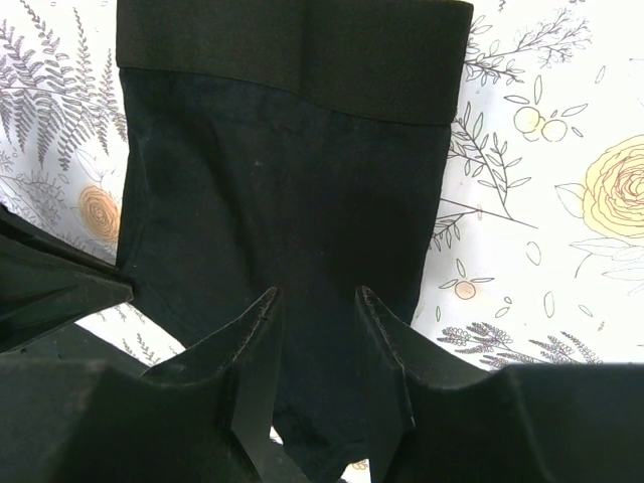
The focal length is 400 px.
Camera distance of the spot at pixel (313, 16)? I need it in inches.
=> Roughly 6.1 inches from the viewpoint.
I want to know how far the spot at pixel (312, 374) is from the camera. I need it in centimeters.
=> Approximately 23.6 centimeters.
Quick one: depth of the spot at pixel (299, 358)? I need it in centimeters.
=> Looks like 23.5 centimeters.
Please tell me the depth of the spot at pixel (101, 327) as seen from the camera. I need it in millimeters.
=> The depth is 311 millimeters.
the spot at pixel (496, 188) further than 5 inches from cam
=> yes
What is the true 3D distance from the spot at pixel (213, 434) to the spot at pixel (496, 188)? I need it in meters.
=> Straight line: 0.144 meters.
